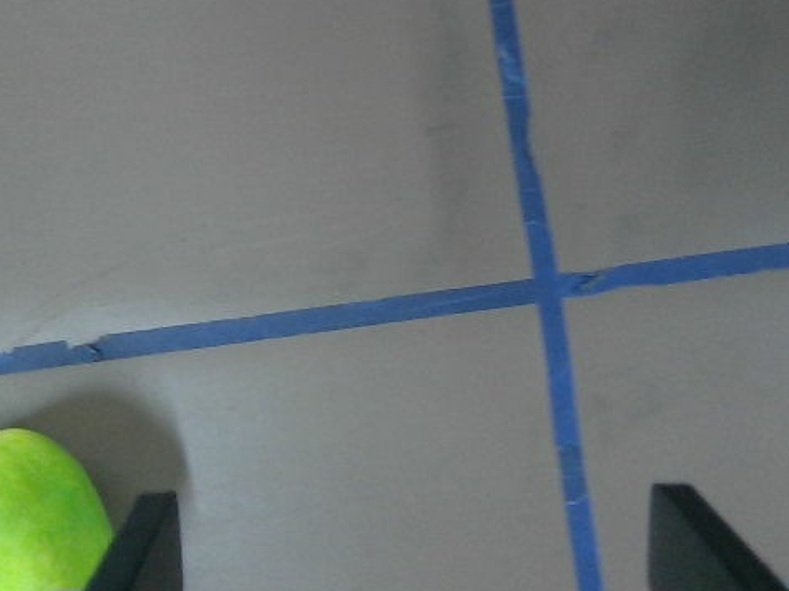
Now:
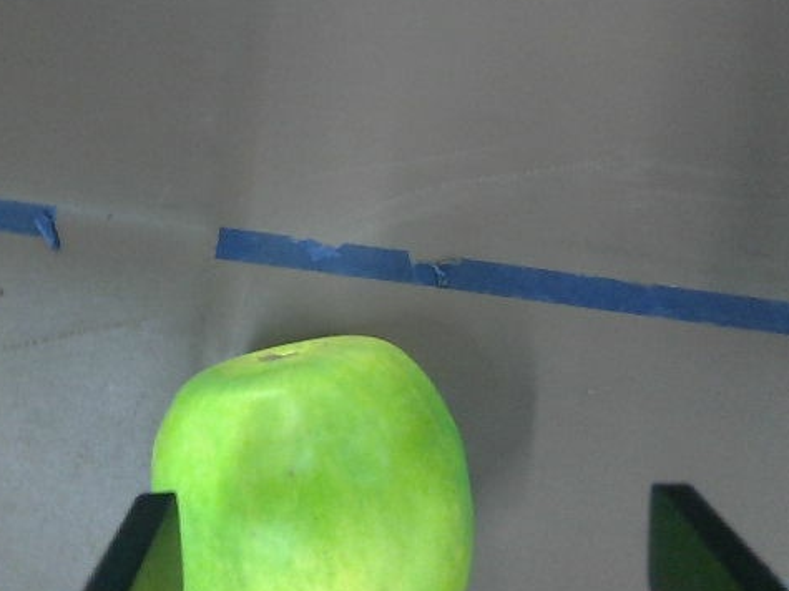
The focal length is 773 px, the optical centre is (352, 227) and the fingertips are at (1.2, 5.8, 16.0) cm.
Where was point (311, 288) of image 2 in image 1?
out of view
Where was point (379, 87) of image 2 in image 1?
[12, 219]
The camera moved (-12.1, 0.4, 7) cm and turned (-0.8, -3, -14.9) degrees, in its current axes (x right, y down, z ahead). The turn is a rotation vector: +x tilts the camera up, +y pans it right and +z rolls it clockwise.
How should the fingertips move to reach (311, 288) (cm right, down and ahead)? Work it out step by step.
Match in image 1: out of view, so can't triangulate
Depth by eye ≈ 23.8 cm
Right of the camera = (x - centre x) · depth / focal length = (311 - 352) · 23.8 / 773 = -1.3 cm
Down from the camera = (y - centre y) · depth / focal length = (288 - 227) · 23.8 / 773 = 1.9 cm
Offset = (right, down, depth) - fingertips = (-1.3, 1.9, 23.8) - (1.2, 5.8, 16.0) = (-2.5, -3.9, 7.8) cm
Between the fingers? no
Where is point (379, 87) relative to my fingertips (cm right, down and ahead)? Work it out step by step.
Match in image 1: (12, 219)
Lens distortion: small
Corrected for the turn = (12, 219) rotated by (0.8, 3, 14.9) degrees = (73, 128)
Shift in x = 73 - 379 = -306 px
Pixels from centre = 73 - 352 = -279 px
Depth = (focal length · move right - pixels from centre · move ahead) / shift = (773 · (-12.1) - (-279) · 7) / (-306) = (-9353.3 - (-1953)) / (-306) = -7400.3 / (-306) = 24.2 cm
Right of the camera = (x - centre x) · depth / focal length = (379 - 352) · 24.2 / 773 = 0.8 cm
Down from the camera = (y - centre y) · depth / focal length = (87 - 227) · 24.2 / 773 = -4.4 cm
Offset = (right, down, depth) - fingertips = (0.8, -4.4, 24.2) - (1.2, 5.8, 16.0) = (-0.4, -10.2, 8.2) cm
Between the fingers? no
